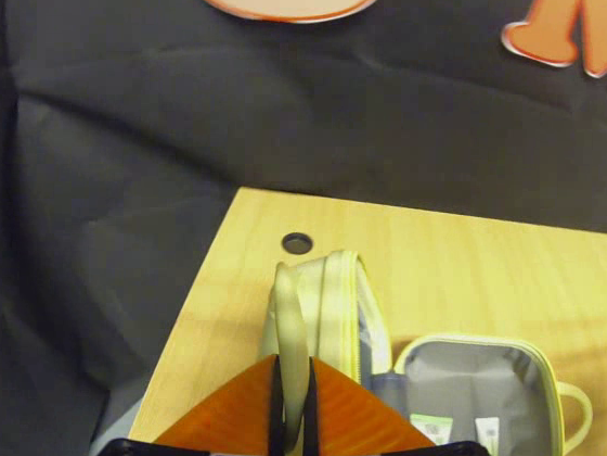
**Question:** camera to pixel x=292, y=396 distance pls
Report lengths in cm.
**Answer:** Around 10.5cm.

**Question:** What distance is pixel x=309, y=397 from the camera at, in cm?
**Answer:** Estimated at 10.4cm.

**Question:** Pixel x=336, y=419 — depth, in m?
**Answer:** Its depth is about 0.090m.

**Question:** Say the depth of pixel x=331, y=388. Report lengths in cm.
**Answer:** Somewhere near 11.0cm.

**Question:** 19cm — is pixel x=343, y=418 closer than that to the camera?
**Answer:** yes

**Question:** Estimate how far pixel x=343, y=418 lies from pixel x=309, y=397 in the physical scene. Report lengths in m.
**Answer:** My estimate is 0.017m.

